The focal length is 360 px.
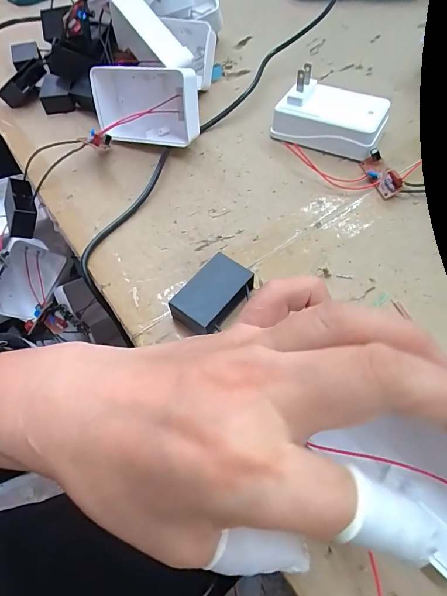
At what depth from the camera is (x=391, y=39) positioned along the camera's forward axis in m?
0.412

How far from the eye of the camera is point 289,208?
27.5 centimetres

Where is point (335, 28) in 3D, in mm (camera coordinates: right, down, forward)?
(138, -333, 446)

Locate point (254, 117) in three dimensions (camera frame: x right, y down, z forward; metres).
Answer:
(0.029, -0.173, 0.345)

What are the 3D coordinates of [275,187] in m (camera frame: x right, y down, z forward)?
(0.042, -0.089, 0.289)

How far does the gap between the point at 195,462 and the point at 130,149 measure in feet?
0.984

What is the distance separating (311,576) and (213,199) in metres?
0.239

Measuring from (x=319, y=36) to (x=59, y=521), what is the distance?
1.965 feet

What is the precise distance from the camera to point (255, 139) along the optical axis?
1.070 ft

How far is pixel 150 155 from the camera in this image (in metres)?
0.316

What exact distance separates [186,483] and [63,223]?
238mm

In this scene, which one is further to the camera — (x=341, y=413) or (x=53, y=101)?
(x=53, y=101)

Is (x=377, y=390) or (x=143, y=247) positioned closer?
(x=377, y=390)

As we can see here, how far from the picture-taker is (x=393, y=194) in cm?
27.0

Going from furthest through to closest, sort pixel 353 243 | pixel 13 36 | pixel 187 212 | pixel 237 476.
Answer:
pixel 13 36 > pixel 187 212 > pixel 353 243 > pixel 237 476

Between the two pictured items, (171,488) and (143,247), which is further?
(143,247)

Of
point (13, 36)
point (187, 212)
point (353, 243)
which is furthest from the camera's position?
point (13, 36)

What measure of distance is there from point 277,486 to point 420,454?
9.5cm

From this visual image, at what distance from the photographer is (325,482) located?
100 mm

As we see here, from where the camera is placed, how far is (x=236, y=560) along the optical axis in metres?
0.125

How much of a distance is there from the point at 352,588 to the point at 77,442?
13.1 cm

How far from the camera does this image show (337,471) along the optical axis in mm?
103

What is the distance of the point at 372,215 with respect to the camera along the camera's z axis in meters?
0.265
